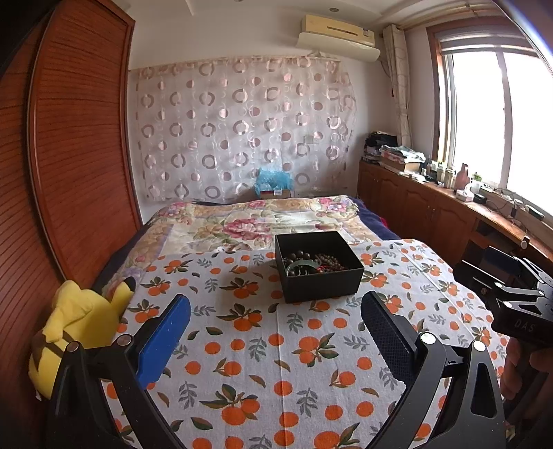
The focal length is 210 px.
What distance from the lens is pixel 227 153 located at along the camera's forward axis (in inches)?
76.69

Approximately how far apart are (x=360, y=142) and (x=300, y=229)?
5.086 feet

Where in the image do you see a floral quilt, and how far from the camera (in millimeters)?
[256, 221], 1275 millimeters

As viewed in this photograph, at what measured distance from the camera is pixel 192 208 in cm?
138.0

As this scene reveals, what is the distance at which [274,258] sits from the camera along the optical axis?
0.435 metres

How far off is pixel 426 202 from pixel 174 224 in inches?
69.06

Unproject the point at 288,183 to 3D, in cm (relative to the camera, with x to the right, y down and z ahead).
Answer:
(12.3, -51.4, 208.5)

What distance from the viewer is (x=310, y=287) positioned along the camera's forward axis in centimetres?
31.4

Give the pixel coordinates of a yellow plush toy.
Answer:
(80, 321)

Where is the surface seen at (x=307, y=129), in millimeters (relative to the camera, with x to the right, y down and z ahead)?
(319, -1066, 1944)

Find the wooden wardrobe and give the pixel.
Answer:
(69, 155)

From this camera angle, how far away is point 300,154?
206.6 centimetres

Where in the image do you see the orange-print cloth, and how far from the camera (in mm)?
[263,363], 233 mm

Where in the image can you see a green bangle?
[302,263]

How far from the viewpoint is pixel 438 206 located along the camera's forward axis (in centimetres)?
118.5

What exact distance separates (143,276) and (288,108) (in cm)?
201.4

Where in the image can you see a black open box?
[320, 268]

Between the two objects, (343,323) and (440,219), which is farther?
(440,219)

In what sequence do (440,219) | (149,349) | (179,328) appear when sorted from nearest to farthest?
(149,349), (179,328), (440,219)

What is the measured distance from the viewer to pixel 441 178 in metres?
1.371

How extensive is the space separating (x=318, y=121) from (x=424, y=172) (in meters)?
1.143

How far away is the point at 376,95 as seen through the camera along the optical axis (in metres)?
1.820

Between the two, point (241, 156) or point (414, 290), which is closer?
point (414, 290)
